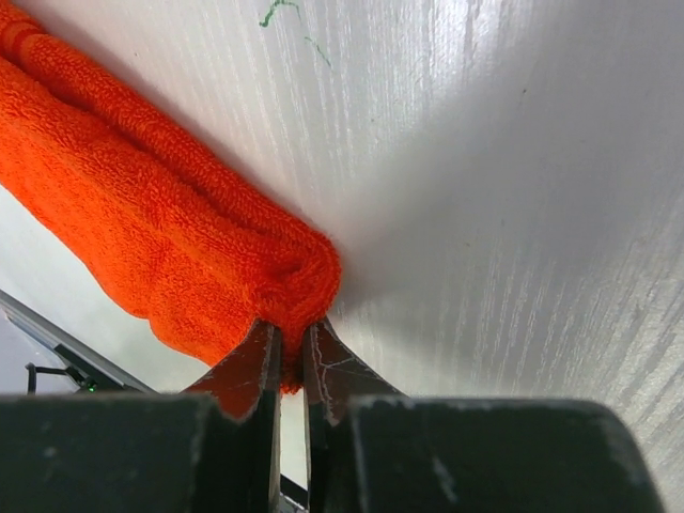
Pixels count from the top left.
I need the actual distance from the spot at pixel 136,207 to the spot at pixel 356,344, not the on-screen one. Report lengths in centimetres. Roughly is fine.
8 cm

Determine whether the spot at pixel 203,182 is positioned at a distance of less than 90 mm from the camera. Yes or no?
no

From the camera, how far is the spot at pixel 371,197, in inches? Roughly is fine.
4 in

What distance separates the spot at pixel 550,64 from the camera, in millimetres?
74 mm

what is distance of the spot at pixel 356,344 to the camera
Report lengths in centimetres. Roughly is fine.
16 cm

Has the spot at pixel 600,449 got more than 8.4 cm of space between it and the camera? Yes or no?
no

